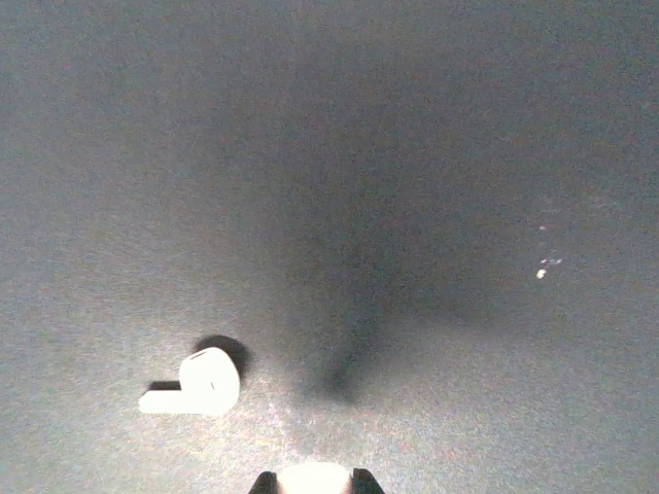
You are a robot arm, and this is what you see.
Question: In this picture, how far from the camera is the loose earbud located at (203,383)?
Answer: Roughly 11.8 cm from the viewpoint.

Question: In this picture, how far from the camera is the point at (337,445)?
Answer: Roughly 13.2 cm from the viewpoint.

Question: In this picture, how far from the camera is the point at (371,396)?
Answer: Roughly 13.0 cm from the viewpoint.

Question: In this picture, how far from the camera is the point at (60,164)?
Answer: Roughly 12.4 cm from the viewpoint.

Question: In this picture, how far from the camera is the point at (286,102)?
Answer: Roughly 12.0 cm from the viewpoint.

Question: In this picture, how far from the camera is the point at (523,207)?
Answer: Roughly 12.2 cm from the viewpoint.

